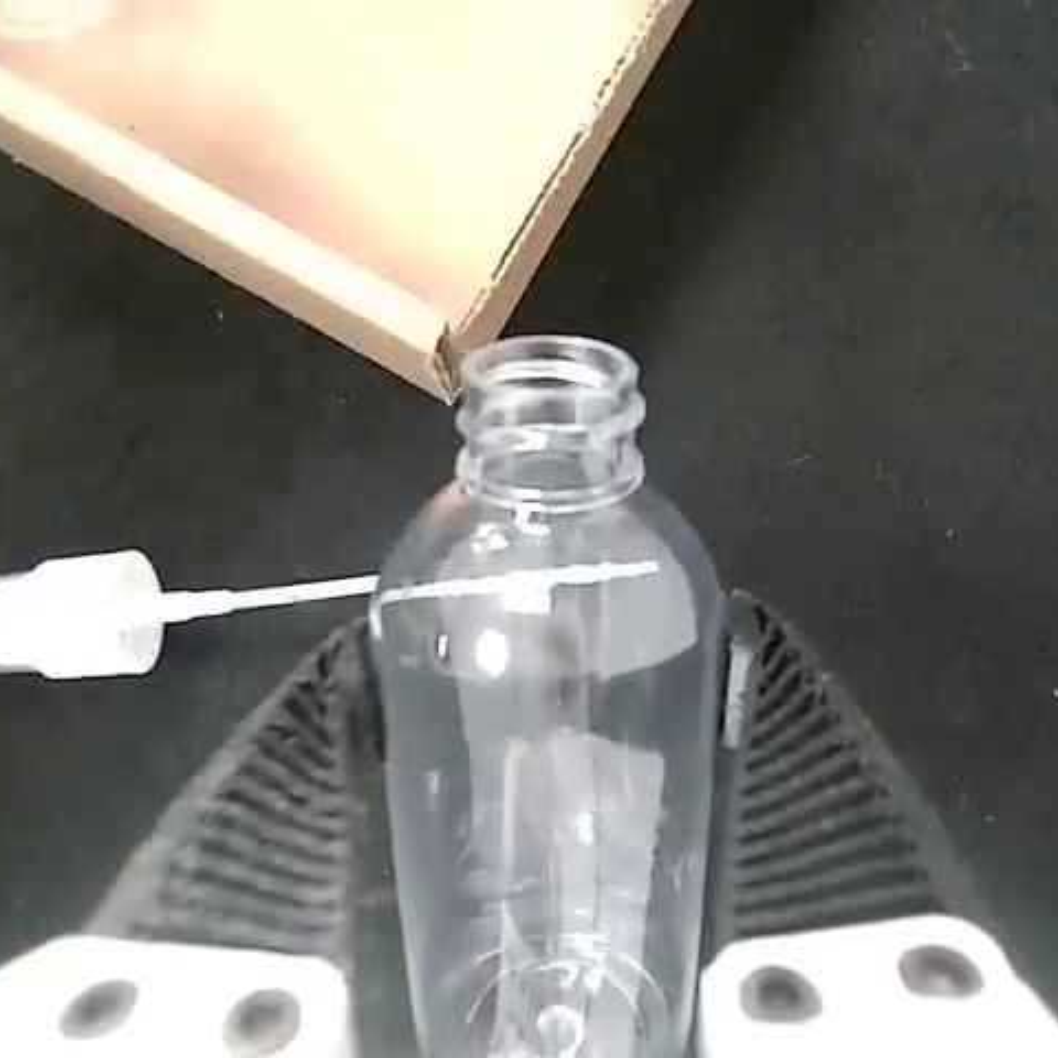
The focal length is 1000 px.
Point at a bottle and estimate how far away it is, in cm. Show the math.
Location: (549, 605)
Endpoints: (382, 697), (719, 697)
Size in pixels = 719 - 382 = 337 px
Actual size ≈ 4.2 cm
Distance from the camera = focal length × actual size / size in pixels = 1000 × 4.2 / 337 = 12.5 cm
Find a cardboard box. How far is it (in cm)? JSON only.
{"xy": [378, 164], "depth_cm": 20.4}
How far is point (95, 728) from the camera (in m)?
0.20
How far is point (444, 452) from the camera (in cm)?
20.2
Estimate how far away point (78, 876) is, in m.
0.19
